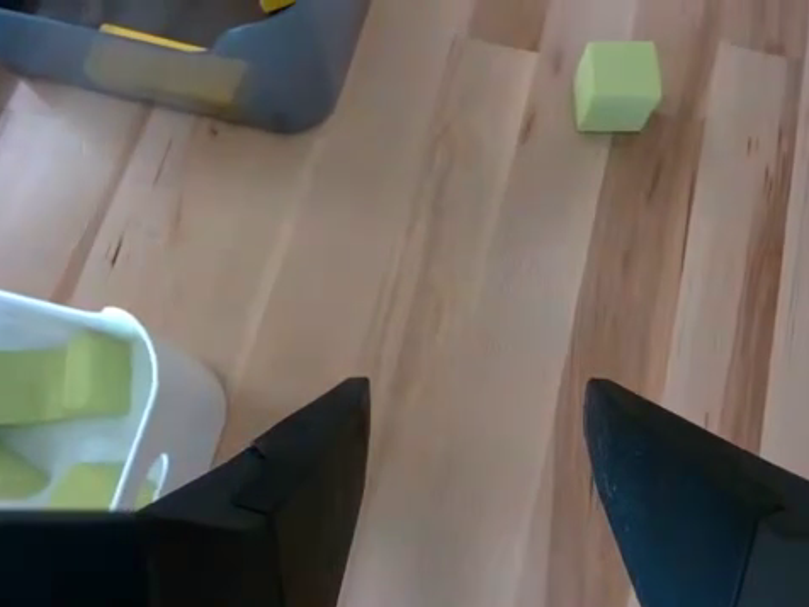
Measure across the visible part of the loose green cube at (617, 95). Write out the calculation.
Actual span ≈ 3.9 cm
Opposite edges: (617, 41), (617, 131)
Span in pixels = 131 - 41 = 90 px
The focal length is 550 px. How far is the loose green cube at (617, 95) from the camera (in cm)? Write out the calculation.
Depth = focal length * actual span / span in pixels = 550 * 3.9 / 90 = 23.8 cm
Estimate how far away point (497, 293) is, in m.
0.250
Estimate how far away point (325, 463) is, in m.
0.073
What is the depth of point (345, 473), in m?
0.085
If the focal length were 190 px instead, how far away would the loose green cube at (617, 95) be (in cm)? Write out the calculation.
Depth = focal length * actual span / span in pixels = 190 * 3.9 / 90 = 8.2 cm
